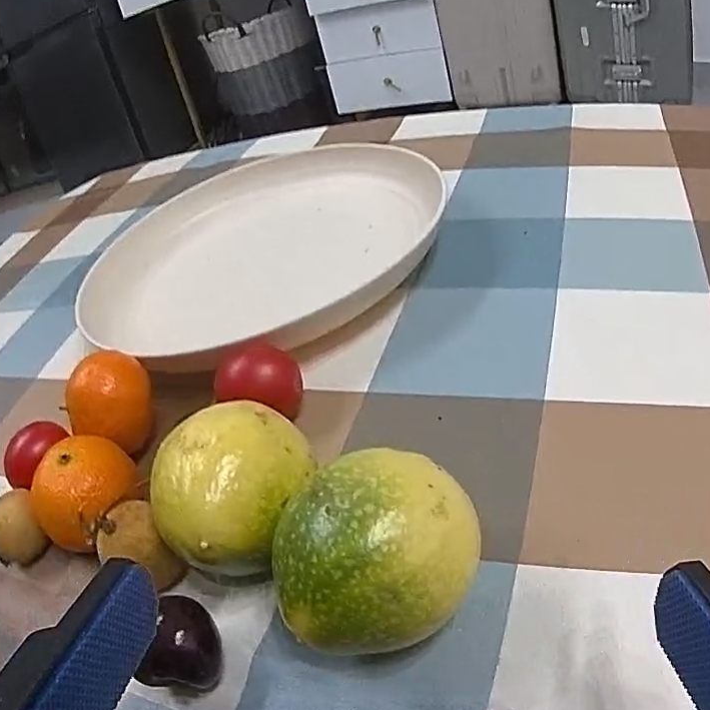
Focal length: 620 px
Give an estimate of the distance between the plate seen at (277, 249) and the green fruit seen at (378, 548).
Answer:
23.2 cm
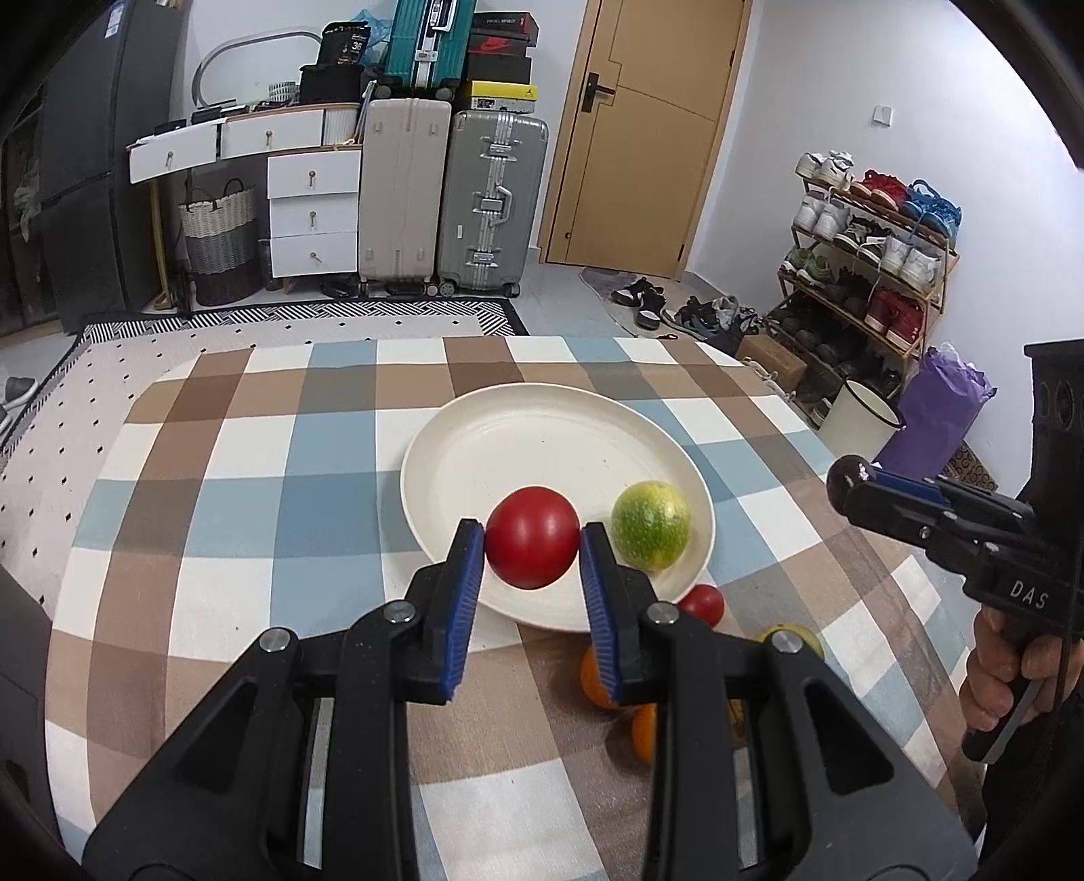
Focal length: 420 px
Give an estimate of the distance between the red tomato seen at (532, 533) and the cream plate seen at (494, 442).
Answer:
18.5 cm
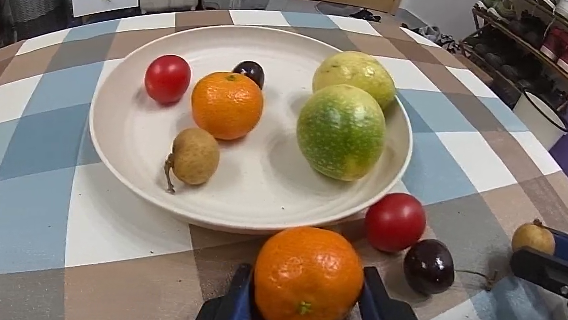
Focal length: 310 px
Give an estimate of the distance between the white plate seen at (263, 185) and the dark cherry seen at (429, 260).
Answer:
9.2 cm
